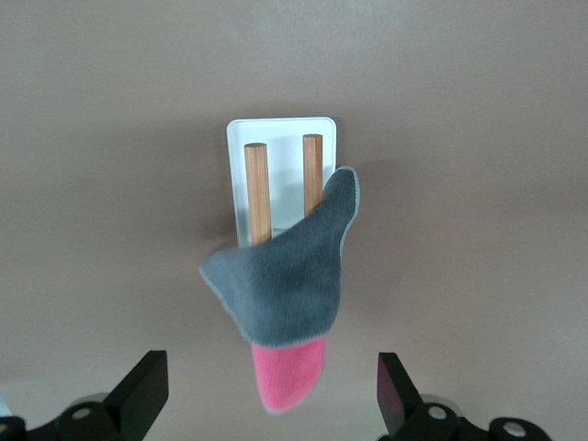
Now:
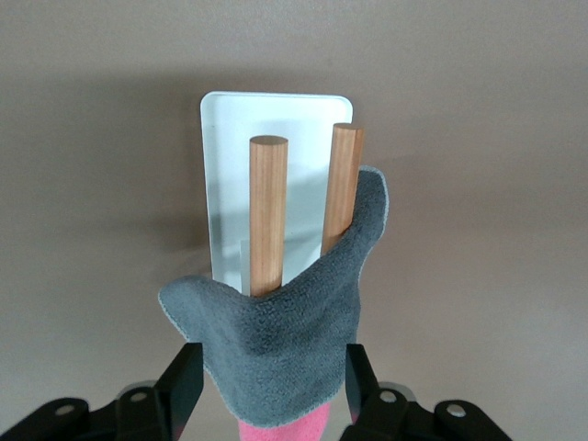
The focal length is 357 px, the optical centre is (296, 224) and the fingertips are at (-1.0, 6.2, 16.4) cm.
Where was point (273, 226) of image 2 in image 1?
[260, 197]
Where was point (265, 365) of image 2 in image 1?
[262, 294]
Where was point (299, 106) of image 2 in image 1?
[296, 126]
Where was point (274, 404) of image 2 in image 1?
[271, 328]
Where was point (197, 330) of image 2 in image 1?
[224, 284]
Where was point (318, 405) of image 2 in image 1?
[309, 339]
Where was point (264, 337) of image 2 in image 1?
[259, 272]
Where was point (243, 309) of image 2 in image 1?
[246, 253]
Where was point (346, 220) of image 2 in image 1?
[317, 198]
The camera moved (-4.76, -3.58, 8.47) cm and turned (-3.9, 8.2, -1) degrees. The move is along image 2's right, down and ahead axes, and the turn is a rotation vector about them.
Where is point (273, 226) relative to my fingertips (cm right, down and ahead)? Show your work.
In image 1: (260, 197)
Lens distortion: small
Corrected for the turn = (260, 197) rotated by (3.9, -8.2, 1) degrees = (207, 170)
Parallax in x = 207 − 273 = -66 px
Pixels from centre = 207 − 296 = -89 px
Depth = (focal length × move right − pixels from centre × move ahead) / parallax = (357 × (-4.76) − (-89) × 8.47) / (-66) = (-1699.32 − (-753.83)) / (-66) = -945.49 / (-66) = 14.3 cm
Right of the camera = (x − centre x) × depth / focal length = (273 − 296) × 14.3 / 357 = -0.9 cm
Down from the camera = (y − centre y) × depth / focal length = (226 − 224) × 14.3 / 357 = 0.1 cm
Offset = (right, down, depth) − fingertips = (-0.9, 0.1, 14.3) − (-1.0, 6.2, 16.4) = (0.1, -6.1, -2.1) cm
Is that point where the fingertips would close? no
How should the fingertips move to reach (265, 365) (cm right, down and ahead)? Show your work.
In image 1: (262, 294)
Lens distortion: small
Corrected for the turn = (262, 294) rotated by (3.9, -8.2, 1) degrees = (209, 269)
Parallax in y = 269 − 365 = -96 px
Pixels from centre = 269 − 224 = 45 px
Depth = (focal length × move down − pixels from centre × move ahead) / parallax = (357 × (-3.58) − 45 × 8.47) / (-96) = (-1278.06 − 381.15) / (-96) = -1659.21 / (-96) = 17.3 cm
Right of the camera = (x − centre x) × depth / focal length = (265 − 296) × 17.3 / 357 = -1.5 cm
Down from the camera = (y − centre y) × depth / focal length = (365 − 224) × 17.3 / 357 = 6.8 cm
Offset = (right, down, depth) − fingertips = (-1.5, 6.8, 17.3) − (-1.0, 6.2, 16.4) = (-0.5, 0.6, 0.9) cm
Is that point where the fingertips would close? maybe
